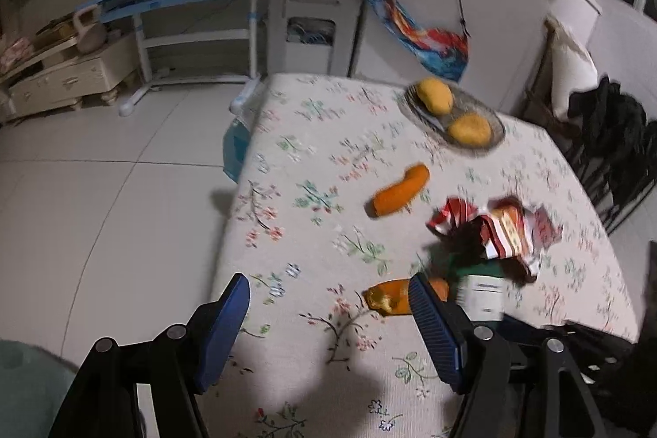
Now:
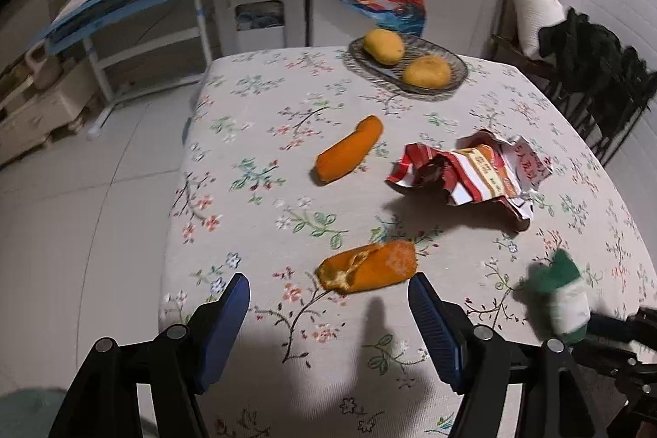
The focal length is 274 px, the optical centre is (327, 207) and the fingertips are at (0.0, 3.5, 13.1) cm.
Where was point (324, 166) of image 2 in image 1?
[380, 203]
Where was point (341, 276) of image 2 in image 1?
[385, 299]
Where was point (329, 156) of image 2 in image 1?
[386, 195]
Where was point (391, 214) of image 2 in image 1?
[428, 255]
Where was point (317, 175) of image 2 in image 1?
[373, 209]
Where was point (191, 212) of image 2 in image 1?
[256, 220]
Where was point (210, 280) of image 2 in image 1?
[270, 284]
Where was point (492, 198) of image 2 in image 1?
[513, 256]
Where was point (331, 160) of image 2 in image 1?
[387, 199]
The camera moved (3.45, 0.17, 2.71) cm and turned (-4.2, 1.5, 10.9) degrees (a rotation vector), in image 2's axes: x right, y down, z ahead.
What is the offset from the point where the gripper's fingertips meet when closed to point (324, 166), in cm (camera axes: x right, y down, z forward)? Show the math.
In image 1: (380, 203)
Lens distortion: small
Without the rotation = (380, 203) rotated by (4.2, -1.5, -10.9) degrees = (369, 174)
Disparity in x = 369 − 324 = 45 px
Pixels from centre = 369 − 327 = 42 px
Depth = (focal length × move right − pixels from centre × move ahead) / disparity = (274 × 3.45 − 42 × 2.71) / 45 = (945.3 − 113.82) / 45 = 831.48 / 45 = 18.5 cm
Right of the camera = (x − centre x) × depth / focal length = (324 − 327) × 18.5 / 274 = -0.2 cm
Down from the camera = (y − centre y) × depth / focal length = (166 − 207) × 18.5 / 274 = -2.8 cm
From the fingertips = (right, down, depth) − fingertips = (-0.2, -2.8, 18.5) − (0.0, 3.5, 13.1) = (-0.2, -6.3, 5.4) cm
If I closed now, would that point be between the fingertips? no
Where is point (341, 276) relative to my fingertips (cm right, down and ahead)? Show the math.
In image 1: (385, 299)
Lens distortion: too large to triangulate
Depth by eye ≈ 13.9 cm
Right of the camera = (x − centre x) × depth / focal length = (341 − 327) × 13.9 / 274 = 0.7 cm
Down from the camera = (y − centre y) × depth / focal length = (276 − 207) × 13.9 / 274 = 3.5 cm
From the fingertips = (right, down, depth) − fingertips = (0.7, 3.5, 13.9) − (0.0, 3.5, 13.1) = (0.7, 0.0, 0.8) cm
If I closed now, would that point be between the fingertips? maybe
